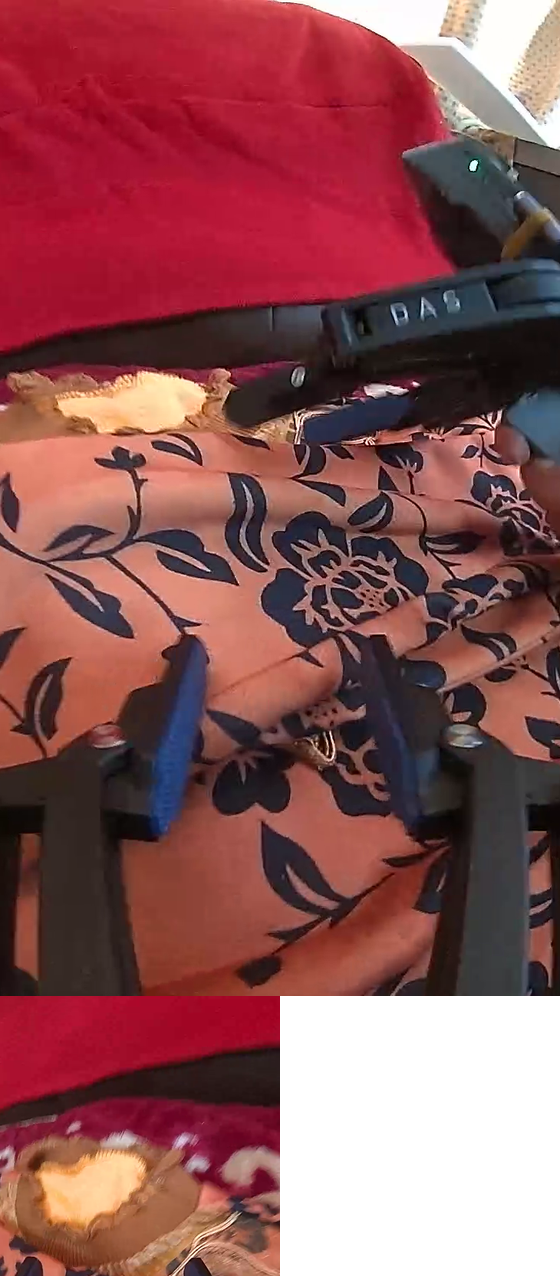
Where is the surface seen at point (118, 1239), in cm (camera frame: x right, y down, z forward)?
(-1.2, 6.1, 14.8)

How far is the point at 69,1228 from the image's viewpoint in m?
0.16

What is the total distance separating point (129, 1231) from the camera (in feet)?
0.49

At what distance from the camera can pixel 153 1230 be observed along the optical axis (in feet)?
0.47

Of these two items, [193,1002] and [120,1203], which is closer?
[120,1203]

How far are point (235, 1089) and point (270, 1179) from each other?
102 millimetres

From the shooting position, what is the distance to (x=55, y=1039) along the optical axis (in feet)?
1.00

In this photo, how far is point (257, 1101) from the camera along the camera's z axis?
0.23 metres

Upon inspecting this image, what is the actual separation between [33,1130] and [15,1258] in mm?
223

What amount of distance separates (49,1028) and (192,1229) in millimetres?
289

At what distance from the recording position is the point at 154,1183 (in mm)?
166

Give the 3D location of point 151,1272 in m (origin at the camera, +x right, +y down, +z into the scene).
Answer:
(0.008, 0.074, 0.129)

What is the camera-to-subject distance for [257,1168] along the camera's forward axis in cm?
17.0

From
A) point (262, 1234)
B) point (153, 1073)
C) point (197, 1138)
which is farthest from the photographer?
point (153, 1073)

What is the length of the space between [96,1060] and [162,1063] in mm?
79

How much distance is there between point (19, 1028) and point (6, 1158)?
0.19 meters

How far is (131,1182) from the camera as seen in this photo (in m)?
0.17

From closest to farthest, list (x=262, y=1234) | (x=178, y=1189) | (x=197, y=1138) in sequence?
(x=262, y=1234)
(x=178, y=1189)
(x=197, y=1138)

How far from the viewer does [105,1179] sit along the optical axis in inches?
7.10

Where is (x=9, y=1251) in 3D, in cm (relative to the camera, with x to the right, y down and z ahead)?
(-8.3, 7.2, 14.1)

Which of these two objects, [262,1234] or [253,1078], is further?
[253,1078]

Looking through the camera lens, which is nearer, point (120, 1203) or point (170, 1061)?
point (120, 1203)

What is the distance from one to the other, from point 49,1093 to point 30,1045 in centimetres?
7.6
